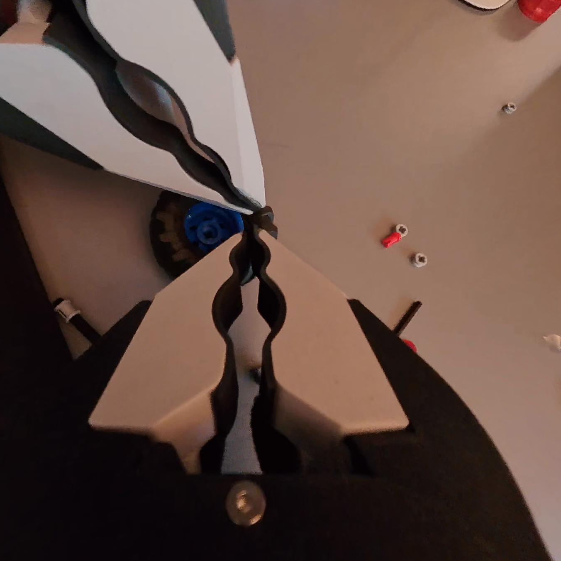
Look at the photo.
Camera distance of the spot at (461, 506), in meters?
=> Estimated at 0.057 meters.
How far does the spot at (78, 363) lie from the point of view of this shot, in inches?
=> 2.8 inches or so.
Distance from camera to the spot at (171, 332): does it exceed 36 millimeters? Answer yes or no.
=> yes
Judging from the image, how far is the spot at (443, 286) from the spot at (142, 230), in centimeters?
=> 16.7 centimeters
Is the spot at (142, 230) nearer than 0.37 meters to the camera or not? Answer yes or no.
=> yes
